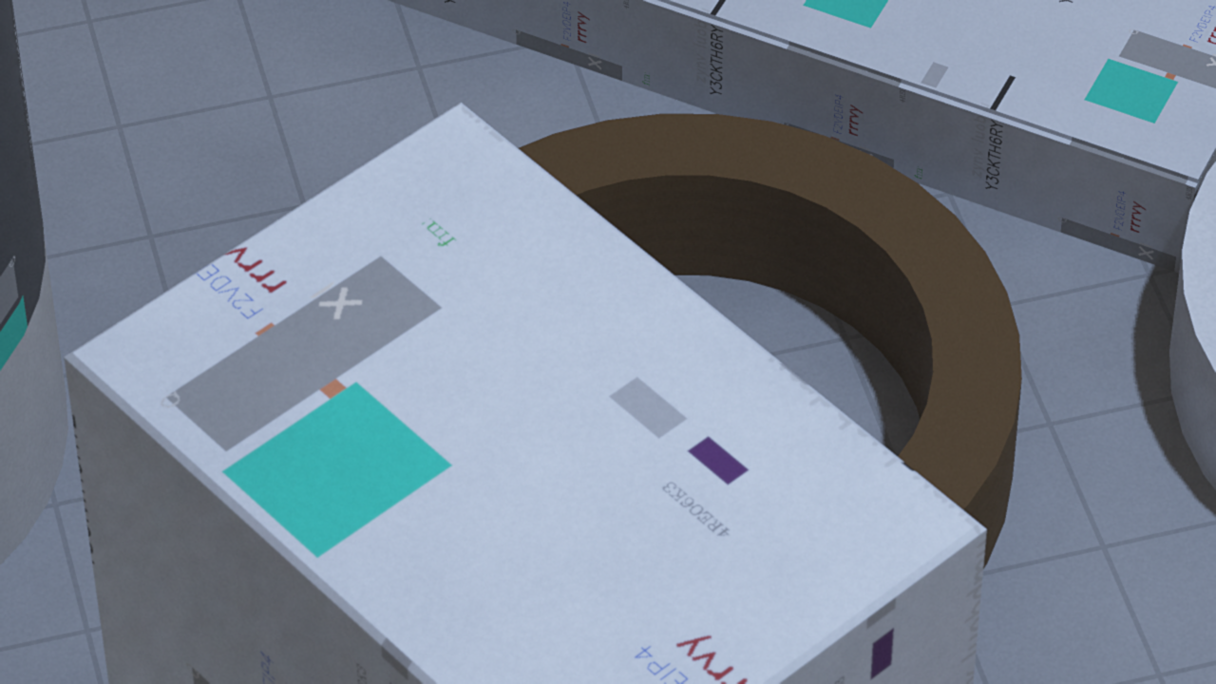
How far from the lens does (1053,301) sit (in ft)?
2.566

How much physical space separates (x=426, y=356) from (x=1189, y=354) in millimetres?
217

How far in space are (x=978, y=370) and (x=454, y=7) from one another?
0.132 metres

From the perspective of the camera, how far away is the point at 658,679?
0.535 m

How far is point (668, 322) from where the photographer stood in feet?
1.870

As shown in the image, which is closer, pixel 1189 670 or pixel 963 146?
pixel 1189 670

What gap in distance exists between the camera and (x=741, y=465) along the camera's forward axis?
0.555m

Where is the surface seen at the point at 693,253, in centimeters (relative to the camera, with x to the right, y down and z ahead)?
(1.4, -1.4, 78.2)

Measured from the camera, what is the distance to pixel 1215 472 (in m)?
0.753

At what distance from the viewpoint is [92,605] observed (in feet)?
2.434

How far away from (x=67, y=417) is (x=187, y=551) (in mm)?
201

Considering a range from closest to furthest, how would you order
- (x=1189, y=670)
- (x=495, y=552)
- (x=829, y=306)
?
(x=495, y=552) < (x=1189, y=670) < (x=829, y=306)

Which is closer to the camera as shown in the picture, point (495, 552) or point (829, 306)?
point (495, 552)

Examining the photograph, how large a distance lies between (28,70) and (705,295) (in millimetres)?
126

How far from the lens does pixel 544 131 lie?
0.808 meters

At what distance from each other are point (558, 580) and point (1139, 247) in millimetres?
262

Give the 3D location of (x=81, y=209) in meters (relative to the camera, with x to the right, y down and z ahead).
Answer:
(-0.087, -0.022, 0.797)

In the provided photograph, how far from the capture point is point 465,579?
1.786 feet

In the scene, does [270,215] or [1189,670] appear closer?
[1189,670]

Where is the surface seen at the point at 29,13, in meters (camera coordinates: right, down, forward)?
(-0.100, -0.057, 0.827)

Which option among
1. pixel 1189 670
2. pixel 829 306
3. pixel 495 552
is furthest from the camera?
pixel 829 306

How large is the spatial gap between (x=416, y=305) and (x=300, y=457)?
2.7 cm

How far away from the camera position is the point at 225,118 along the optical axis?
81.0cm
